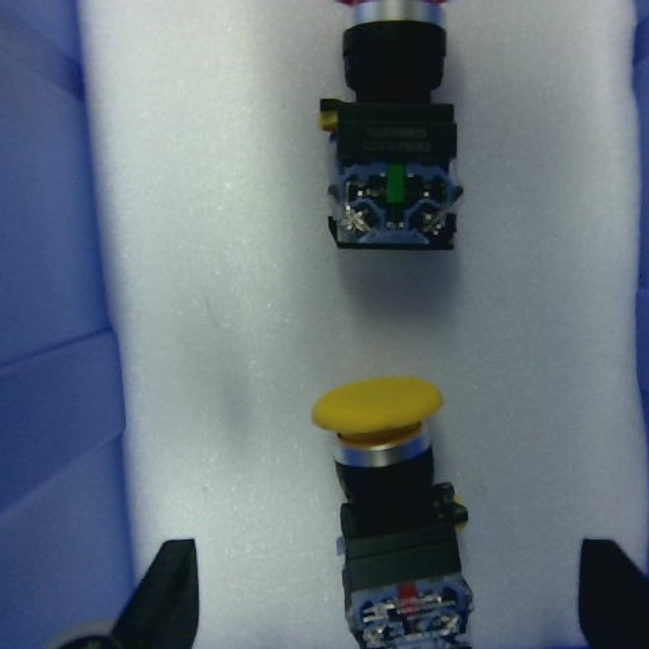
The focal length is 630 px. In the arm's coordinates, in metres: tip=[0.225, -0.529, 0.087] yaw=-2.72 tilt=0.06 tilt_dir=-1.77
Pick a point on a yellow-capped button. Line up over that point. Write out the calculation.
Yellow-capped button: at (373, 406)
Where the gripper would land: (387, 522)
Offset right in the image ~ -0.002 m
Offset up in the image ~ 0.033 m
Image right, in the arm's axes = (cos(yaw), sin(yaw)) = (cos(-2.72), sin(-2.72)) = (-0.912, -0.409)
Image up, in the arm's axes = (-sin(yaw), cos(yaw)) = (0.409, -0.912)
Move = offset right * image right + offset up * image up = -0.002 * (-0.912, -0.409) + 0.033 * (0.409, -0.912) = (0.015, -0.029) m
New position = tip + move = (0.225, -0.529) + (0.015, -0.029) = (0.240, -0.558) m
Length of the move = sqrt(0.015**2 + (-0.029)**2) = 0.033 m
Lined up before moving (within 0.02 m)? 0.033 >= 0.02, so no
